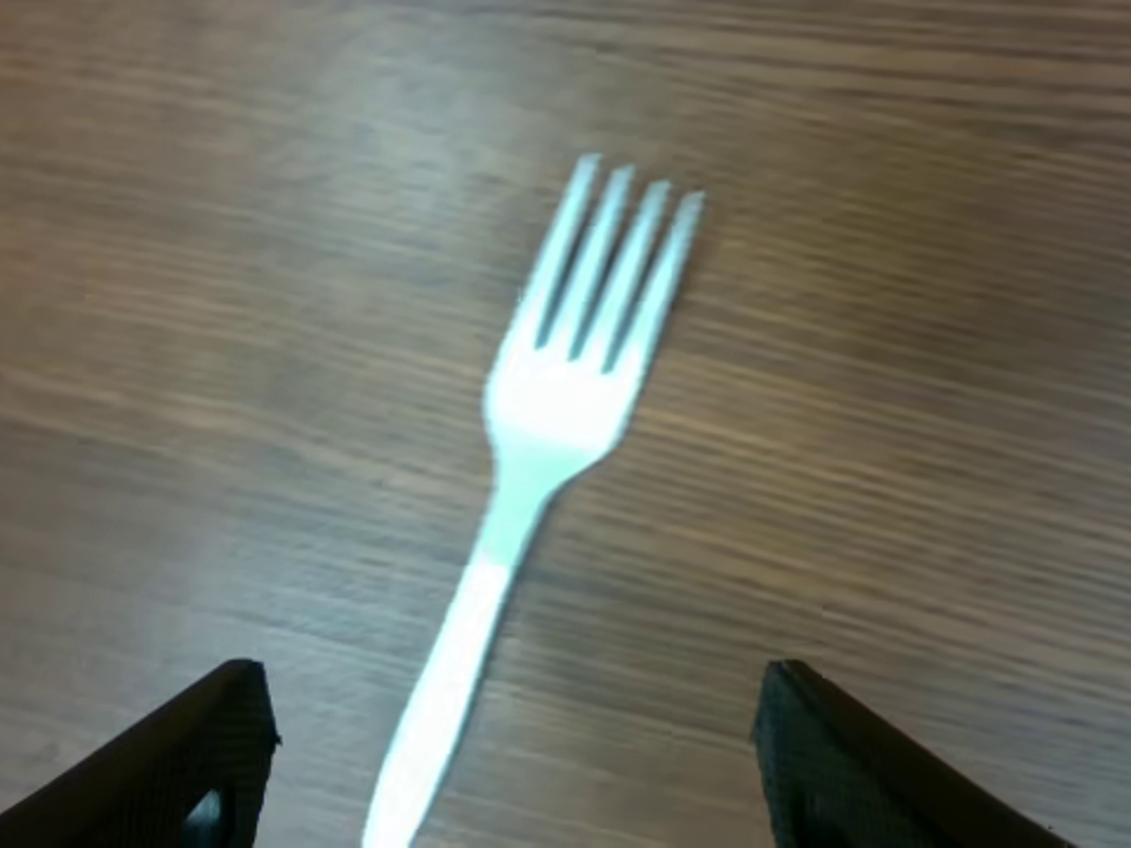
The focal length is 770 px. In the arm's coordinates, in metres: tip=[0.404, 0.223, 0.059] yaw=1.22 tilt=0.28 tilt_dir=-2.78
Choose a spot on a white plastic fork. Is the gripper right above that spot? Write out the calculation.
White plastic fork: pixel (576, 352)
Going straight down, the gripper lands at: (580, 507)
Offset right in the image ≈ -0.001 m
Offset up in the image ≈ 0.034 m
Image right, in the arm's axes = (cos(yaw), sin(yaw)) = (cos(1.22), sin(1.22)) = (0.344, 0.939)
Image up, in the arm's axes = (-sin(yaw), cos(yaw)) = (-0.939, 0.344)
Move = offset right * image right + offset up * image up = -0.001 * (0.344, 0.939) + 0.034 * (-0.939, 0.344) = (-0.032, 0.011) m
Goal = tip + move = (0.404, 0.223) + (-0.032, 0.011) = (0.372, 0.234) m
Length of the move = sqrt((-0.032)^2 + 0.011^2) = 0.034 m
Lined up (within 0.02 m)? 0.034 >= 0.02, so no
